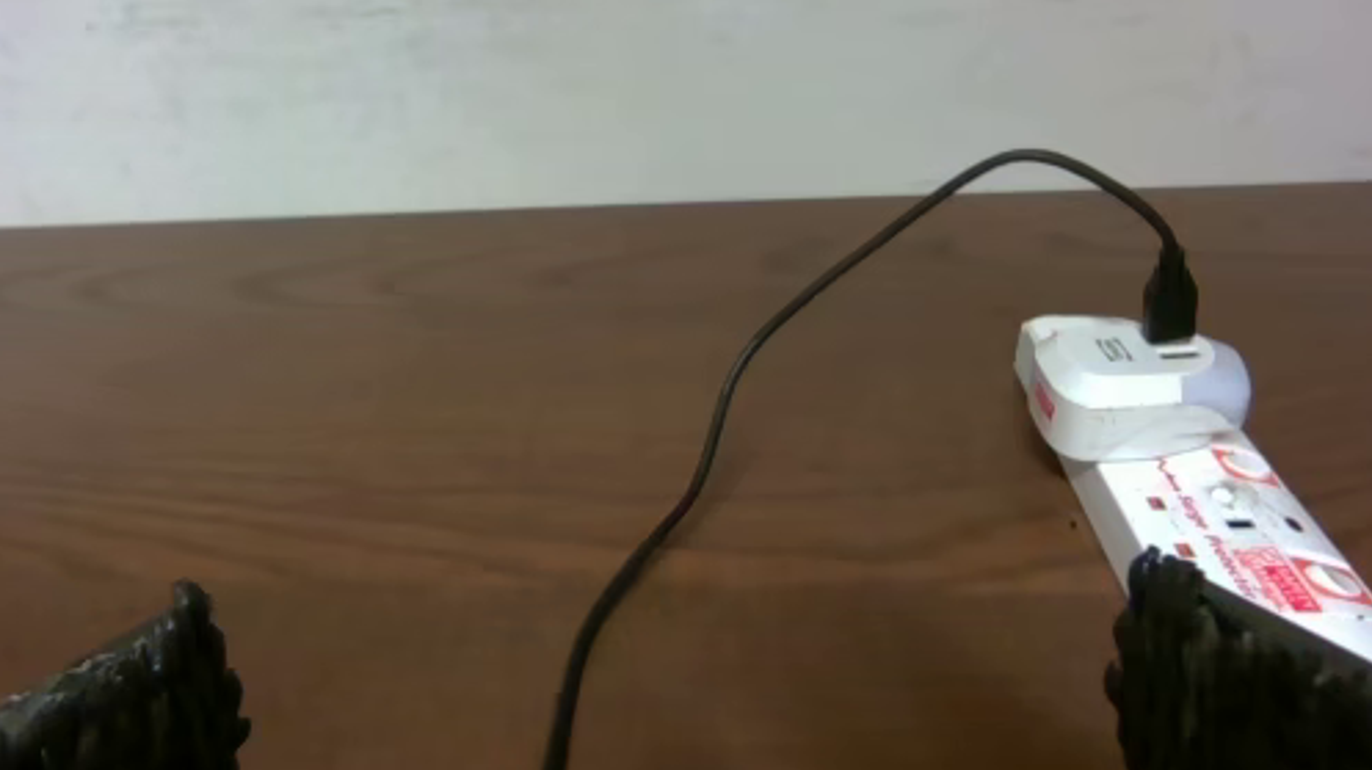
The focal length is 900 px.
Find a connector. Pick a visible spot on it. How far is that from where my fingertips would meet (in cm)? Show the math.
Where the fingertips would meet: pixel (649, 675), depth ≈ 9.5 cm
Connector: pixel (1171, 293), depth ≈ 31.8 cm
Ahead = object depth - fingertip depth = 31.8 - 9.5 = 22.3 cm
Right of the fingertips ≈ 18.6 cm
Down from the fingertips ≈ -5.4 cm
Distance = √(ahead² + right² + down²) = √(22.3² + 18.6² + (-5.4)²) = 29.5 cm
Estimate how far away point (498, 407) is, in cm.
43.2
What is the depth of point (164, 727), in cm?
8.4
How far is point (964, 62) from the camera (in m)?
0.56
